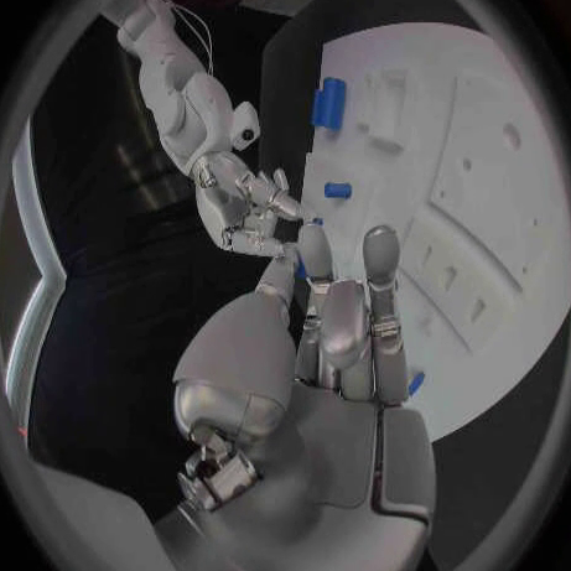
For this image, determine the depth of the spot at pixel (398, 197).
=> around 14.9 centimeters
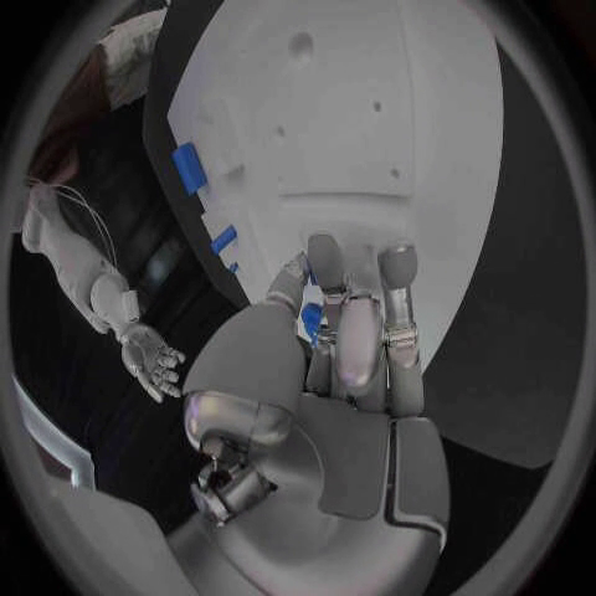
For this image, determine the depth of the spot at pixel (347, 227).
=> around 11.6 centimeters
